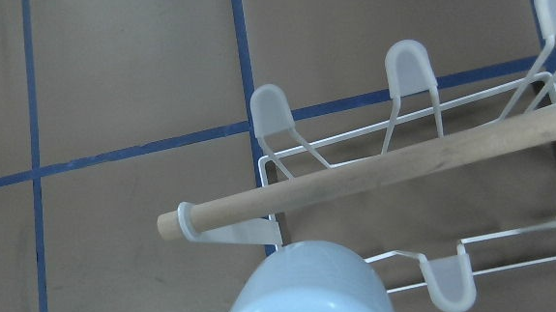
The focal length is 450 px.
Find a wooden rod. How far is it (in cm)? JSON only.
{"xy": [544, 126], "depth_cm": 17.3}
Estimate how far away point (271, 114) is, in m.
0.226
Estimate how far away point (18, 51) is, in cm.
48.2
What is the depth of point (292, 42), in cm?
39.5
